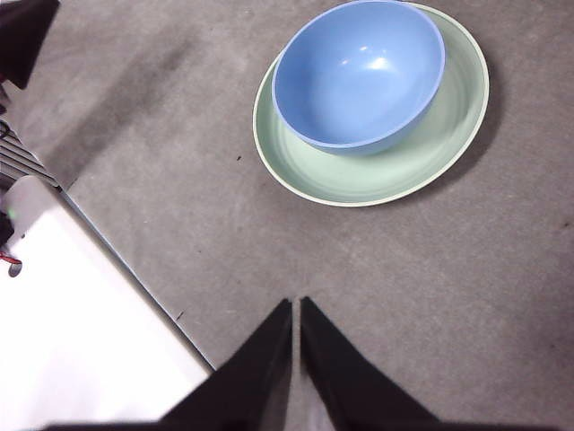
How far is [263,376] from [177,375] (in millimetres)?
299

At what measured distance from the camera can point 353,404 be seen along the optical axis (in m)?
0.070

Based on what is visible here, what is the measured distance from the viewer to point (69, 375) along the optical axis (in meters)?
0.379

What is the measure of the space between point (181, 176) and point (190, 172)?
1.1cm

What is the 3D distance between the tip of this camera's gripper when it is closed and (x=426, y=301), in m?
0.203

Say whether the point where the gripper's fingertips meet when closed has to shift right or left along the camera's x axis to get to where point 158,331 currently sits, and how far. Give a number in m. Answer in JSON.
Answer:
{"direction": "left", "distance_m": 0.123}

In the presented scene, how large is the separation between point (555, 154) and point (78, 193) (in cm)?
46.5

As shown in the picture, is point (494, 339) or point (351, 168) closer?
point (494, 339)

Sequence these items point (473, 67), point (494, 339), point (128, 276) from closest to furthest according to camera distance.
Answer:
1. point (494, 339)
2. point (473, 67)
3. point (128, 276)

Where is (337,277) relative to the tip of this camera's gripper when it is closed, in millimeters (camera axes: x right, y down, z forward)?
(34, 22, 205)

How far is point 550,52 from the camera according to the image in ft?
1.084

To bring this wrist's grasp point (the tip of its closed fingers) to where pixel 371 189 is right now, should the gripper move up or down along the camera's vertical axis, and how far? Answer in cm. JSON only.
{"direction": "up", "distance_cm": 5.0}

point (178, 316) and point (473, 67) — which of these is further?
point (178, 316)

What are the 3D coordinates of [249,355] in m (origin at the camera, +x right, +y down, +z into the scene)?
(-0.010, 0.030, 0.087)

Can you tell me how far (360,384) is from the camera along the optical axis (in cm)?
7.6

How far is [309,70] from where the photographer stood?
36.6 centimetres

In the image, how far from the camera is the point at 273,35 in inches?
17.35

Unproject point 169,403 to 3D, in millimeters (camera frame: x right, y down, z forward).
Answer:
(-103, 157, 336)

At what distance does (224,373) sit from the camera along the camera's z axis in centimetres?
8.0

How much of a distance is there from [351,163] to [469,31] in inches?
6.33

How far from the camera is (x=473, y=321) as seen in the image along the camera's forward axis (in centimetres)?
28.4

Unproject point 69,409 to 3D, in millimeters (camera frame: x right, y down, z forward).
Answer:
(-204, 177, 367)

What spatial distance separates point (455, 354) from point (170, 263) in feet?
0.842

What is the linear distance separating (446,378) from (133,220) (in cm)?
32.3

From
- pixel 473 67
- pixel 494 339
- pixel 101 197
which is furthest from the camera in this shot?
pixel 101 197

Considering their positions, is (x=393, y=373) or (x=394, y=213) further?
(x=394, y=213)

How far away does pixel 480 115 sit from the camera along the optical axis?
12.01 inches
